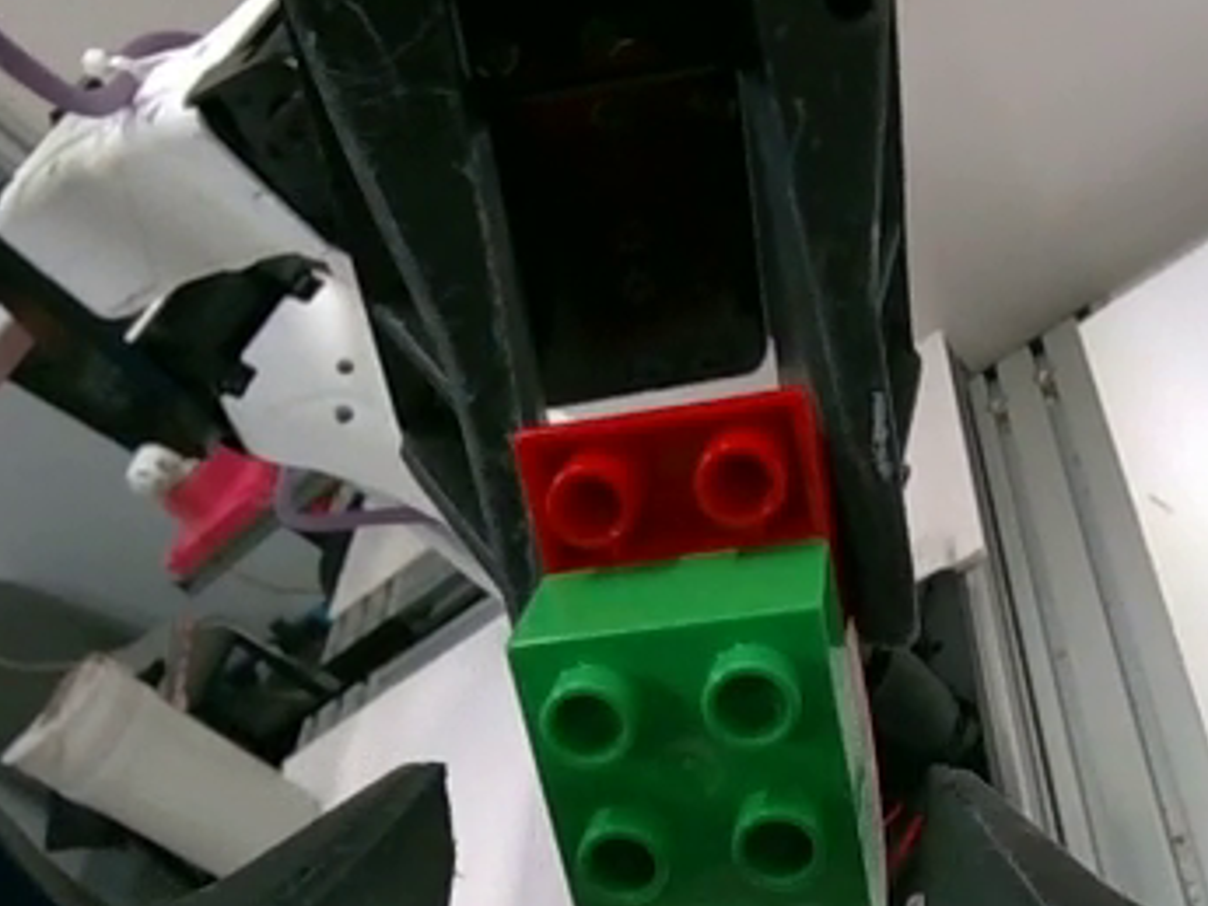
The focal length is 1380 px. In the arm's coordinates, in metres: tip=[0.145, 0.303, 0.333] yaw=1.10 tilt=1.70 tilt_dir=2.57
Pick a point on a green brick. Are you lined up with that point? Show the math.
Green brick: pixel (688, 746)
Going straight down, the gripper lands at: (680, 795)
Gap right in the picture ≈ 0.009 m
Gap up in the picture ≈ -0.005 m, ignoring height (the point only appears above the landing spot because of the viewpoint)
Picture right, in the arm's axes = (cos(yaw), sin(yaw)) = (cos(1.10), sin(1.10)) = (0.454, 0.891)
Picture up, in the arm's axes = (-sin(yaw), cos(yaw)) = (-0.891, 0.454)
Move = gap right · picture right + gap up · picture up = 0.009 · (0.454, 0.891) + (-0.005) · (-0.891, 0.454) = (0.009, 0.006) m
New position = tip + move = (0.145, 0.303) + (0.009, 0.006) = (0.154, 0.309) m
Distance to move = √(0.009² + 0.006²) = 0.011 m
Lined up (within 0.02 m)? 0.011 < 0.02, so yes
